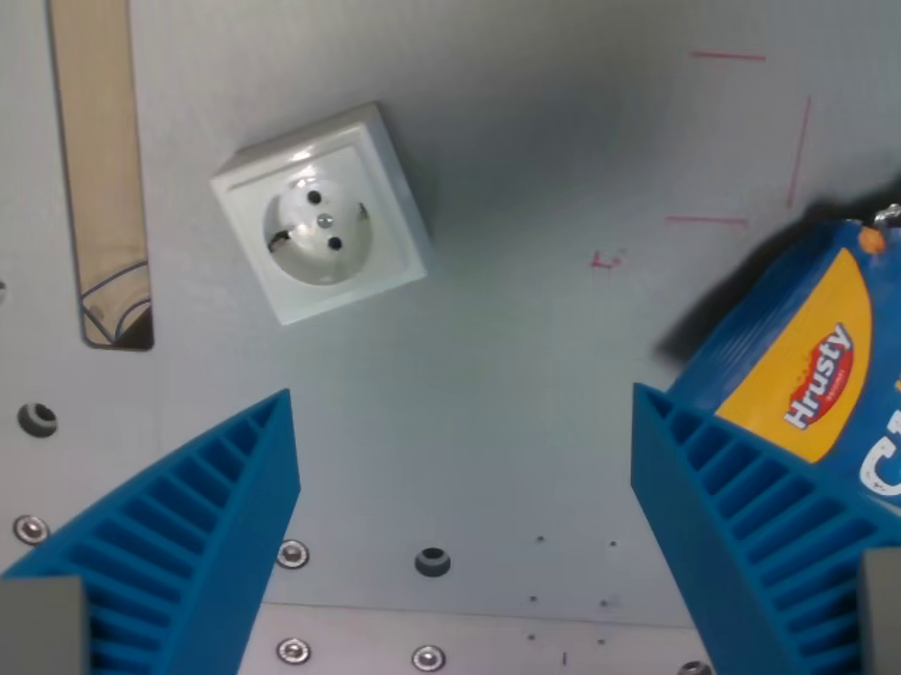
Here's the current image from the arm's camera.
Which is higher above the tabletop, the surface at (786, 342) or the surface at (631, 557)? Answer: surface at (786, 342)
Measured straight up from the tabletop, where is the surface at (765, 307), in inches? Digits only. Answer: 1.2
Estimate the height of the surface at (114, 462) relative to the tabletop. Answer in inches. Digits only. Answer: 0.0
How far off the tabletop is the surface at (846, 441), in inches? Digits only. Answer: 1.2
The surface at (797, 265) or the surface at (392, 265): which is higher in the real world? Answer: surface at (392, 265)
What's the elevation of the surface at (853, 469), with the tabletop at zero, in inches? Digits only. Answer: 1.2
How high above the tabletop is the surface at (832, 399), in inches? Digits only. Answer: 1.3
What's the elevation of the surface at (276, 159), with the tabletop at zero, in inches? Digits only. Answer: 1.8
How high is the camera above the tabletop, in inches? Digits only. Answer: 13.9
